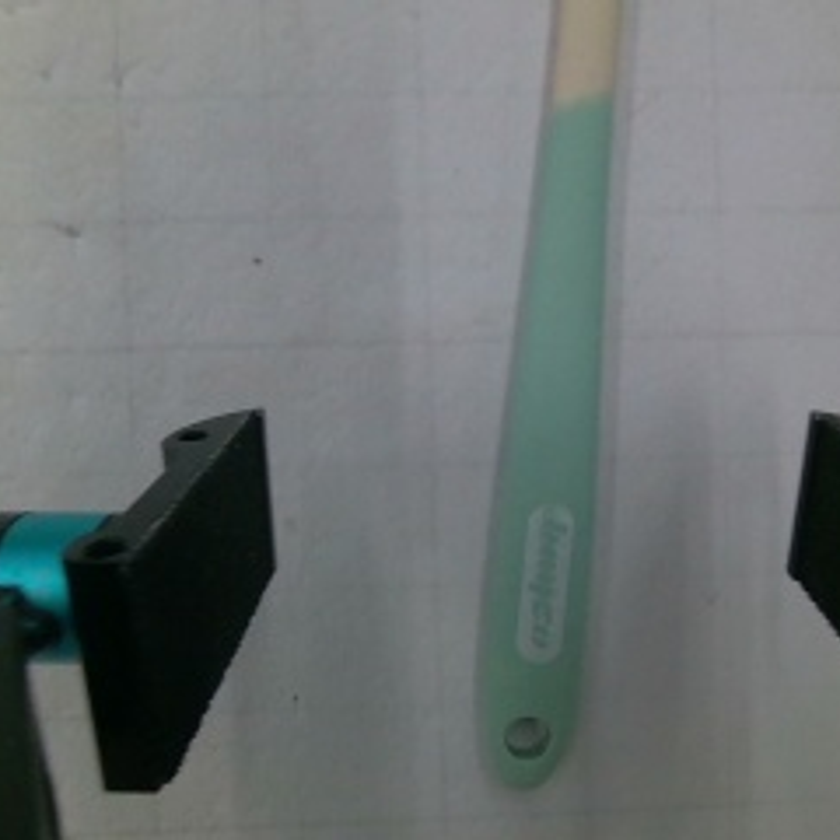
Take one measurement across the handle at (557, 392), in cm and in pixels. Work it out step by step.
Physical span ≈ 1.5 cm
Opposite edges: (510, 388), (601, 397)
Span in pixels = √((601 − 510)² + (397 − 388)²) = 91 px
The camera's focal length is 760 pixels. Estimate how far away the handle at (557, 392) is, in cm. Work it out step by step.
Depth = focal length × physical span / span in pixels = 760 × 1.5 / 91 = 12.5 cm
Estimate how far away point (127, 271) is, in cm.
12.0
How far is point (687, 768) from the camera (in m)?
0.127
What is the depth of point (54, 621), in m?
0.068
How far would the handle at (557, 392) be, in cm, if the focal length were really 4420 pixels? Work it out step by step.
Depth = focal length × physical span / span in pixels = 4420 × 1.5 / 91 = 72.9 cm
